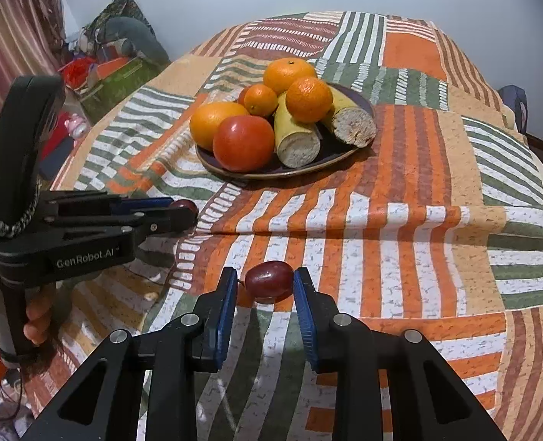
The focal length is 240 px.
The camera is separated from point <98, 92> by 98.6 centimeters.
Between point <98, 92> and point <389, 267>, the distance is 161.1 centimeters.
Looking through the camera, point <246, 176> is about 18.3 centimeters away.
The range from the camera to point <389, 267> is 12.5 centimeters.
Between point <119, 220> and point <88, 251>, the one lying at greater depth is point <119, 220>.
In the comparison between point <163, 136> and point <450, 281>, the closer to the camera is point <450, 281>.
The straight-line distance between point <450, 281> and point <246, 176> is 16.2 centimeters.
From point <88, 251> to point <163, 136> it is 27.5 centimeters.
